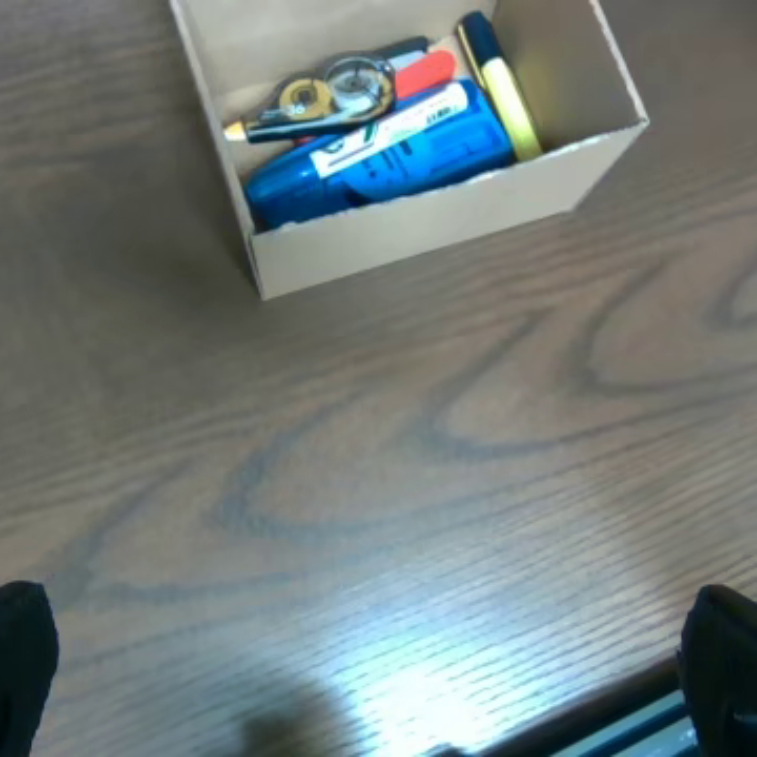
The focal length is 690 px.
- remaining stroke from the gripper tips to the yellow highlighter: 37.3 cm
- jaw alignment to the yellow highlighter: right: 6.9 cm and up: 7.3 cm
